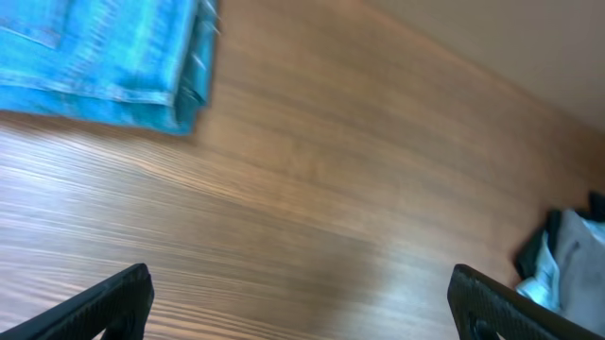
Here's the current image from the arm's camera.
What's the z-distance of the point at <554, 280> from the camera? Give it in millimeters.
I'd say 482 millimeters.
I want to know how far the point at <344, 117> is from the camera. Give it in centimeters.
I'd estimate 44.6 centimeters.
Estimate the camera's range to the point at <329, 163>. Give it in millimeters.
Looks like 419 millimeters.
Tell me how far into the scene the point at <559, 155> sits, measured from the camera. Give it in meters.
Roughly 0.618 meters from the viewpoint.
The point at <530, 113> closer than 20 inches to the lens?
nope
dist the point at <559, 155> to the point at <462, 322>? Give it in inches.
Estimated: 28.2 inches.
